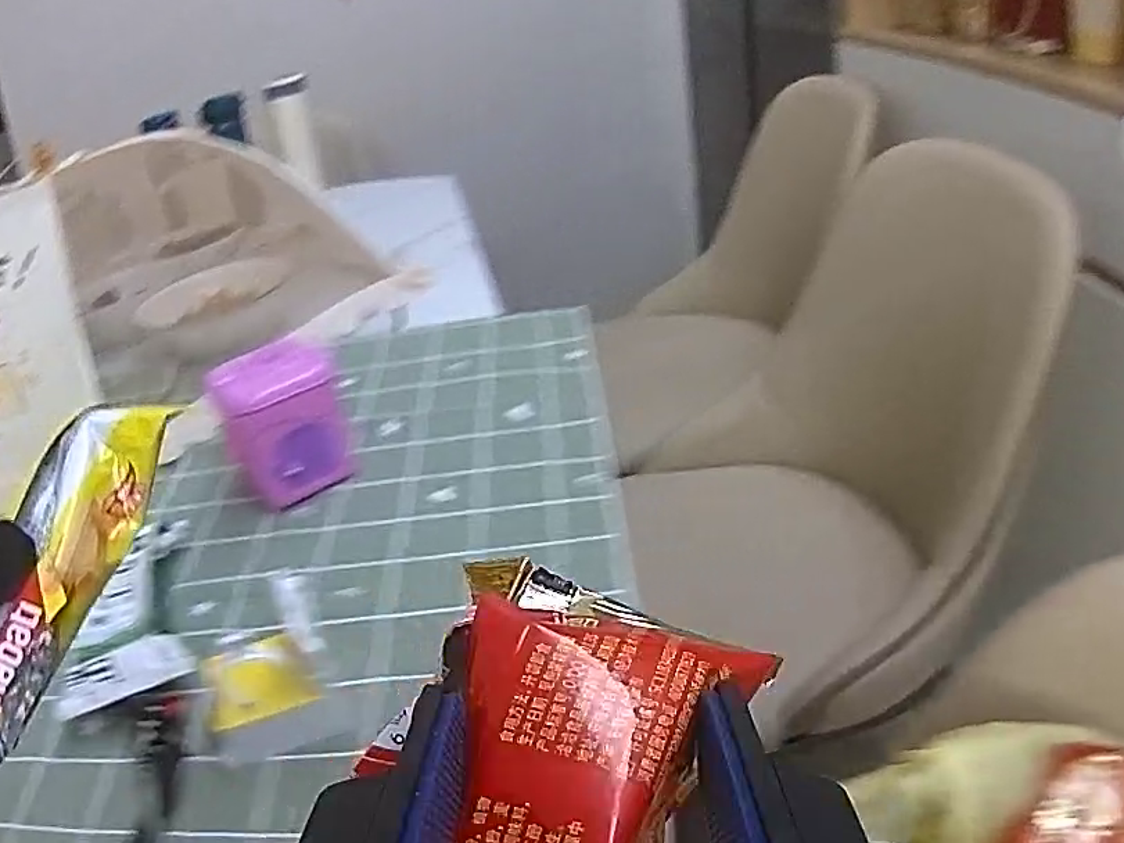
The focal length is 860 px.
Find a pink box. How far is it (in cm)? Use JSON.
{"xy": [272, 394], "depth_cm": 52.3}
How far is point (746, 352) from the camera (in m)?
1.355
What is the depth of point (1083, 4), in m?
0.905
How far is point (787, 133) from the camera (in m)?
1.271
